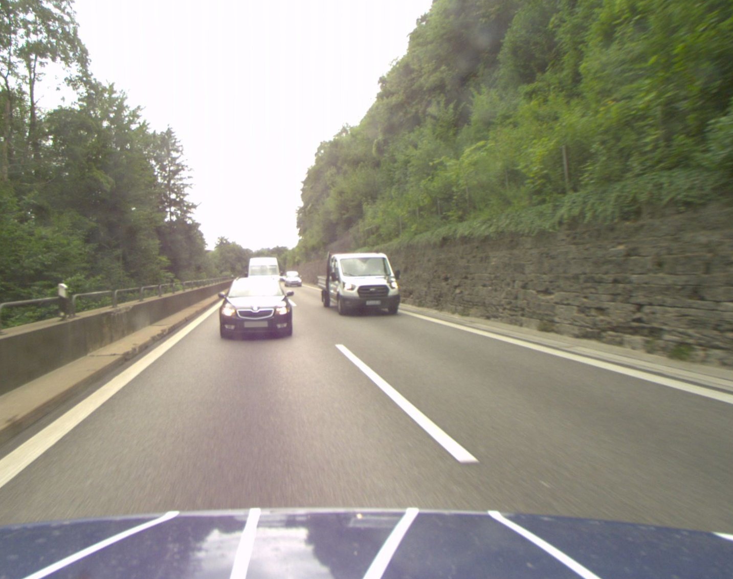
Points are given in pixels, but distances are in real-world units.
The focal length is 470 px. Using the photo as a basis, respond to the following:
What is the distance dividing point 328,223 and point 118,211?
88.6ft

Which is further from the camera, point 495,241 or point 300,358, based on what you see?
point 495,241

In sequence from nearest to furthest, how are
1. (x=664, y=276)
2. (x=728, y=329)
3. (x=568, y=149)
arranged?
(x=728, y=329), (x=664, y=276), (x=568, y=149)

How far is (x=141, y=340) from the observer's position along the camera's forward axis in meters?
10.2

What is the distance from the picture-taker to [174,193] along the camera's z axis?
52.3 metres

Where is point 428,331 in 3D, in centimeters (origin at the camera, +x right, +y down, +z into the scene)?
(141, 106, 1274)

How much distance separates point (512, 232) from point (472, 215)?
3664 mm

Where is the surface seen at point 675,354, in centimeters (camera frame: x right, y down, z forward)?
(433, 94, 817)

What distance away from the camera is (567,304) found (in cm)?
1078

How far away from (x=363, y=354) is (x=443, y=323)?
18.5ft

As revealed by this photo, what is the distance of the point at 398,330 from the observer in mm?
12843

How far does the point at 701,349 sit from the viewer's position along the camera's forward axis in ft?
25.8

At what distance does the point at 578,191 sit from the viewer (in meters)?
12.4

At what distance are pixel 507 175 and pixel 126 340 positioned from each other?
11.6m

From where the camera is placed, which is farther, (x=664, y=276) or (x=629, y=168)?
(x=629, y=168)

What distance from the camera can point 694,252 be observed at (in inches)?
328

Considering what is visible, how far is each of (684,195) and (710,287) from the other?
1.61 m

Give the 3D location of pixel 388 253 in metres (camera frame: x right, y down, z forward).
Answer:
(0.83, -1.86, 25.21)

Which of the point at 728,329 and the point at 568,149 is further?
the point at 568,149

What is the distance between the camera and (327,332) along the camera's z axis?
495 inches

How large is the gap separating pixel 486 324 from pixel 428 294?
4716 mm

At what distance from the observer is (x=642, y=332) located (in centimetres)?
887

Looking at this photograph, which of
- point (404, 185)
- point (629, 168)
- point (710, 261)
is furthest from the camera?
point (404, 185)
